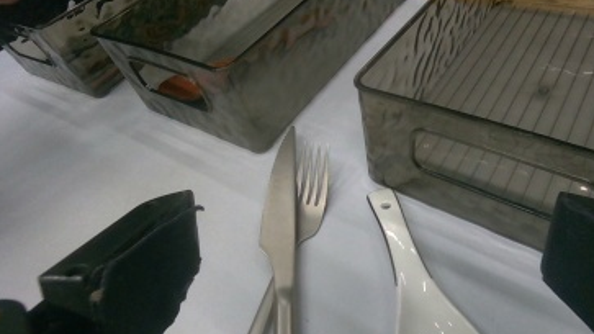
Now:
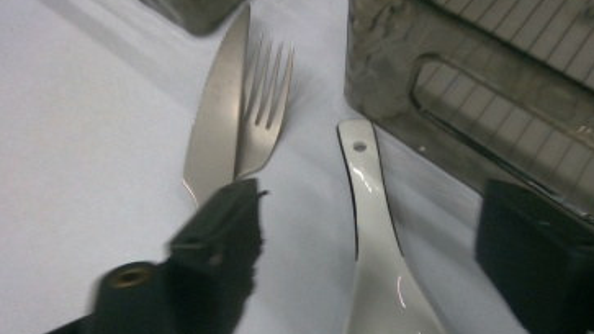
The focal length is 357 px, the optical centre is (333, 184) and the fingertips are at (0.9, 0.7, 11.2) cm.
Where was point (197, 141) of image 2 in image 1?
[266, 221]
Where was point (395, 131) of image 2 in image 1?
[410, 193]
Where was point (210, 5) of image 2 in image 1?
[266, 131]
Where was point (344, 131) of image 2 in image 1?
[373, 198]
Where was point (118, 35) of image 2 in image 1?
[203, 161]
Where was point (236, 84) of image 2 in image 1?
[290, 178]
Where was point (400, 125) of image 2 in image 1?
[413, 186]
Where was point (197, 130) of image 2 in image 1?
[265, 213]
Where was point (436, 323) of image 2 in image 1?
[468, 326]
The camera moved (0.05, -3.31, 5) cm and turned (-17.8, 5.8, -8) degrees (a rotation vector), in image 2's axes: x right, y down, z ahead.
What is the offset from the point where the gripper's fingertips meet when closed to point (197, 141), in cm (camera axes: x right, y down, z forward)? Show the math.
In image 1: (266, 221)
Lens distortion: small
Corrected for the turn = (266, 221) rotated by (17.8, -5.8, 8) degrees = (229, 96)
Shift in y = 96 - 141 = -45 px
Pixels from centre = 96 - 184 = -88 px
Depth = (focal length × move down - pixels from centre × move ahead) / shift = (357 × (-3.31) - (-88) × 5) / (-45) = (-1181.67 - (-440)) / (-45) = -741.67 / (-45) = 16.5 cm
Right of the camera = (x - centre x) × depth / focal length = (197 - 333) × 16.5 / 357 = -6.3 cm
Down from the camera = (y - centre y) × depth / focal length = (141 - 184) × 16.5 / 357 = -2.0 cm
From the fingertips = (right, down, depth) - fingertips = (-6.3, -2.0, 16.5) - (0.9, 0.7, 11.2) = (-7.2, -2.7, 5.3) cm
Between the fingers? no
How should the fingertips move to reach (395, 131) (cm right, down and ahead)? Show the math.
In image 1: (410, 193)
Lens distortion: small
Corrected for the turn = (410, 193) rotated by (17.8, -5.8, 8) degrees = (381, 89)
Shift in y = 89 - 131 = -42 px
Pixels from centre = 89 - 184 = -95 px
Depth = (focal length × move down - pixels from centre × move ahead) / shift = (357 × (-3.31) - (-95) × 5) / (-42) = (-1181.67 - (-475)) / (-42) = -706.67 / (-42) = 16.8 cm
Right of the camera = (x - centre x) × depth / focal length = (395 - 333) × 16.8 / 357 = 2.9 cm
Down from the camera = (y - centre y) × depth / focal length = (131 - 184) × 16.8 / 357 = -2.5 cm
From the fingertips = (right, down, depth) - fingertips = (2.9, -2.5, 16.8) - (0.9, 0.7, 11.2) = (2.0, -3.2, 5.6) cm
Between the fingers? no
